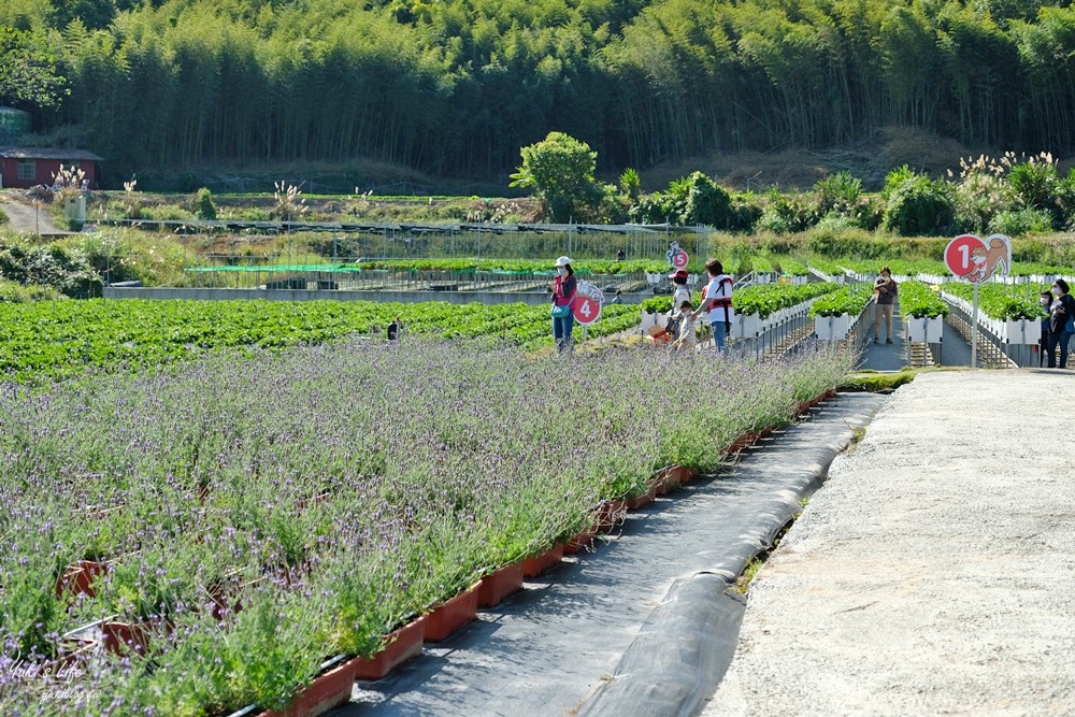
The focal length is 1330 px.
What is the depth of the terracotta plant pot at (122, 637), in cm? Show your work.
Endpoints: (102, 639), (148, 639)
Actual size: about 17.8 cm
Size in pixels = 148 - 102 = 46 px
Distance = focal length * actual size / size in pixels = 1330 * 17.8 / 46 = 514.7 cm
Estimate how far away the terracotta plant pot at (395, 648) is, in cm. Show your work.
Endpoints: (356, 674), (425, 631)
Actual size: about 32.8 cm
Size in pixels = sqrt((425 - 356)^2 + (674 - 631)^2) = 81 px
Distance = focal length * actual size / size in pixels = 1330 * 32.8 / 81 = 538.6 cm
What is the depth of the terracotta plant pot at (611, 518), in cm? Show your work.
Endpoints: (610, 500), (610, 531)
Actual size: about 18.8 cm
Size in pixels = 531 - 500 = 31 px
Distance = focal length * actual size / size in pixels = 1330 * 18.8 / 31 = 806.6 cm
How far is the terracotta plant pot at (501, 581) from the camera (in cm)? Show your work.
Endpoints: (479, 597), (523, 573)
Actual size: about 24.7 cm
Size in pixels = sqrt((523 - 479)^2 + (597 - 573)^2) = 50 px
Distance = focal length * actual size / size in pixels = 1330 * 24.7 / 50 = 657.0 cm
